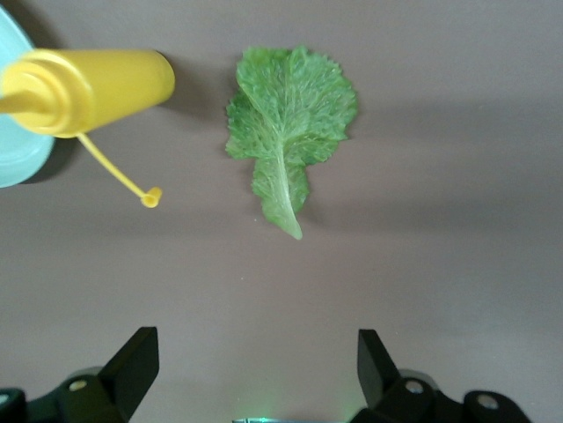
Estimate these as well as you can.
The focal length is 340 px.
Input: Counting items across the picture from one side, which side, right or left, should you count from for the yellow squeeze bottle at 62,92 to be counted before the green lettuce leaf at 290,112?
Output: left
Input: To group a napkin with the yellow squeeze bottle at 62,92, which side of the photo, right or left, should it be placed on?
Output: left
